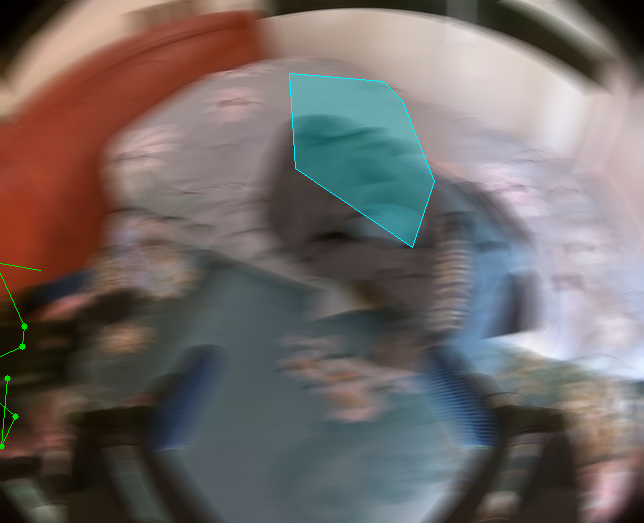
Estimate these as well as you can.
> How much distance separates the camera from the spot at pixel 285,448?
Roughly 0.315 meters.
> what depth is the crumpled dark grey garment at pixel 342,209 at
Roughly 0.289 meters.
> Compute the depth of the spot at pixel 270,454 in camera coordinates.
Roughly 0.309 meters.
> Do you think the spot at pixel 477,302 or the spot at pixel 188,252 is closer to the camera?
The spot at pixel 477,302.
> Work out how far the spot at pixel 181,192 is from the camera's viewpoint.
Roughly 0.492 meters.
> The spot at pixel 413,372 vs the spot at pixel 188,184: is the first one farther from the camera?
No.
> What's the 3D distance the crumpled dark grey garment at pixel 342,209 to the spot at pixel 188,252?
Roughly 0.429 meters.
